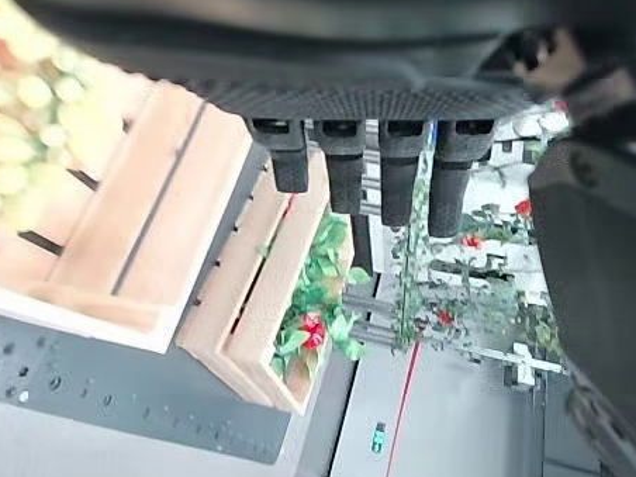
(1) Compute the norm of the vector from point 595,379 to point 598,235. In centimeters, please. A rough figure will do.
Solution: 3 cm
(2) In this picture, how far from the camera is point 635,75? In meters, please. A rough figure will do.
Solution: 0.05 m
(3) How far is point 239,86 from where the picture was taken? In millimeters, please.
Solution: 65 mm
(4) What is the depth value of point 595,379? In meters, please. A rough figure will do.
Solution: 0.07 m
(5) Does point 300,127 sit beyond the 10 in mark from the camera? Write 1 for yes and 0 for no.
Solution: 0
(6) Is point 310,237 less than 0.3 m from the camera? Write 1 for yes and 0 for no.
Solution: 0
